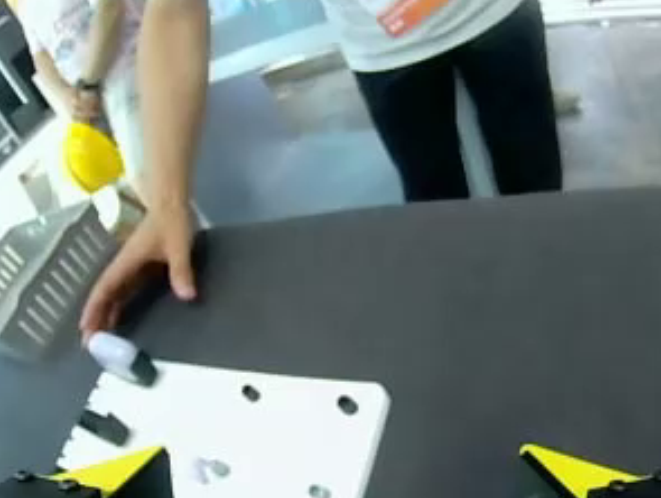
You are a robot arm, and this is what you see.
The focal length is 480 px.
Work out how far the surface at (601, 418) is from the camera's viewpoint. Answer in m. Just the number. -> 0.220
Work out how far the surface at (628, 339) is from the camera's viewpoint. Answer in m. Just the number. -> 0.244
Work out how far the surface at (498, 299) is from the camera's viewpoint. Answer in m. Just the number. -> 0.310
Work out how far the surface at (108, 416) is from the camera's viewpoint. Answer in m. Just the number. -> 0.350
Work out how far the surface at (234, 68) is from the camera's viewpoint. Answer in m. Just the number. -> 1.228
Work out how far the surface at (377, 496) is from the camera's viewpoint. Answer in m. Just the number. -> 0.246
